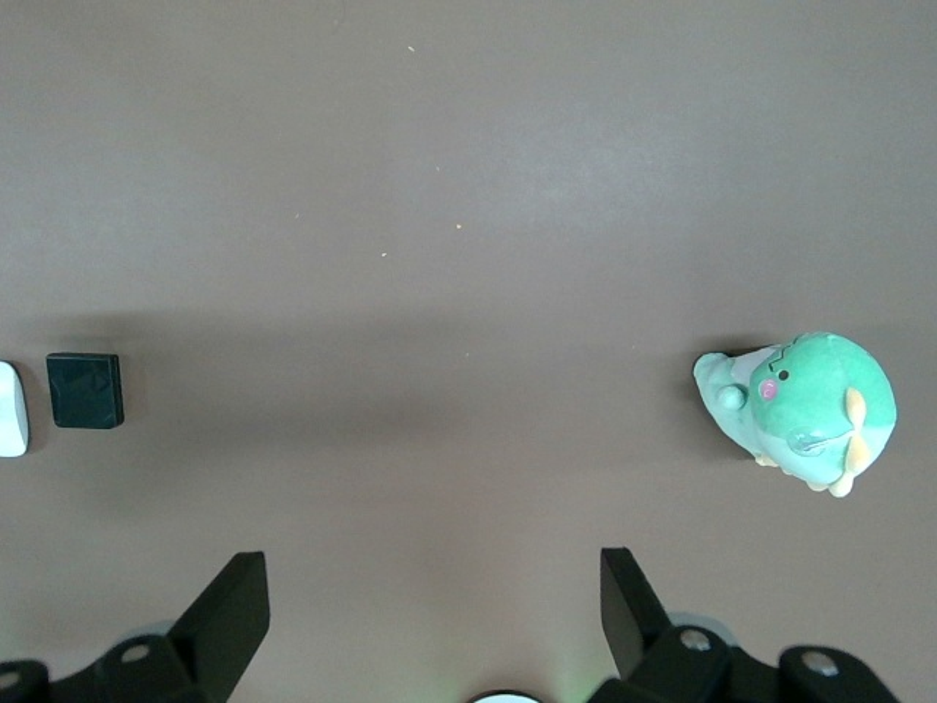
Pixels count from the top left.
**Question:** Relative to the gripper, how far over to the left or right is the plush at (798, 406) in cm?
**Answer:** Right: 26.9 cm.

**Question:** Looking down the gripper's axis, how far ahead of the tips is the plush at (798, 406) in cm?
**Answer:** Approximately 27.5 cm.

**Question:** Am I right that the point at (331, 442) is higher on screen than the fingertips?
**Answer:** Yes.

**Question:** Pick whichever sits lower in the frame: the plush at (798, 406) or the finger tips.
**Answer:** The finger tips.

